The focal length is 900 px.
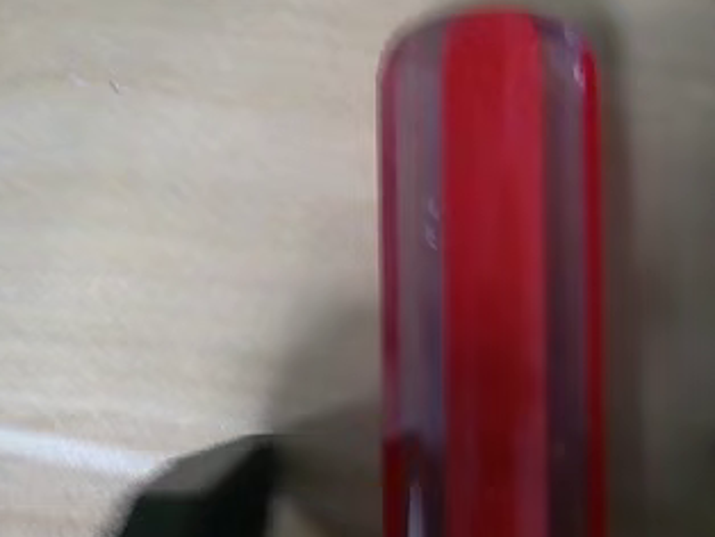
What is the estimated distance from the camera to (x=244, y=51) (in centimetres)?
11.2

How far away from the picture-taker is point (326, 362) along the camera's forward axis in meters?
0.104

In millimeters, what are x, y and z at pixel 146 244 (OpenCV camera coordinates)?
(-25, -2, 110)

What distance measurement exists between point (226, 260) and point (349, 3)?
0.034 m

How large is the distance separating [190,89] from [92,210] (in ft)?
0.061

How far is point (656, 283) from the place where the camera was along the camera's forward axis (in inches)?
3.94

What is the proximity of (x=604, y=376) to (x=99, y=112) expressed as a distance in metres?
0.068

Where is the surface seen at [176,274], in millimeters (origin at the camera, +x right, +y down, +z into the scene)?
(-21, 1, 109)

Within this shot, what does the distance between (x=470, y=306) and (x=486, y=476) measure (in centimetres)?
1.7

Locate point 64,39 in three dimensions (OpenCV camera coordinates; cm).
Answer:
(-3.5, -2.7, 11.5)

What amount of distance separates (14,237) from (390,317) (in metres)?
0.050

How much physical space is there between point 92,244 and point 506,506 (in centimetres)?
5.9

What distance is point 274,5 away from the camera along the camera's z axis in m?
0.112

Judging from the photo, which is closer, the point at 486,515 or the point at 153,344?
the point at 486,515

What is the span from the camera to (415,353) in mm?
88

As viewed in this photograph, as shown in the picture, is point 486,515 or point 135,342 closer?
point 486,515

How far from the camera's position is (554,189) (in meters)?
0.088

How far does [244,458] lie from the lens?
90 millimetres

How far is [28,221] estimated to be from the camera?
4.42 inches

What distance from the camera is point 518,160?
0.289 feet
